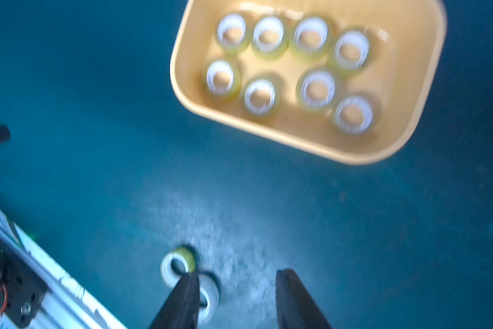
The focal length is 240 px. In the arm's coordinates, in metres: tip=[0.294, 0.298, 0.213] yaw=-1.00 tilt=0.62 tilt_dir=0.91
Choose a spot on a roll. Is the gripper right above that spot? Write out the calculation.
Roll: pixel (182, 255)
Going straight down, the gripper lands at: (269, 225)
Gap right in the picture ≈ -0.109 m
Gap up in the picture ≈ -0.038 m
Picture right, in the arm's axes = (cos(yaw), sin(yaw)) = (cos(-1.00), sin(-1.00)) = (0.540, -0.841)
Picture up, in the arm's axes = (-sin(yaw), cos(yaw)) = (0.841, 0.540)
Move = gap right × picture right + gap up × picture up = -0.109 × (0.540, -0.841) + (-0.038) × (0.841, 0.540) = (-0.091, 0.071) m
Target = tip + move = (0.294, 0.298) + (-0.091, 0.071) = (0.203, 0.369) m
Distance to move = √((-0.091)² + 0.071²) = 0.115 m
Lined up (within 0.02 m)? 0.115 ≥ 0.02, so no
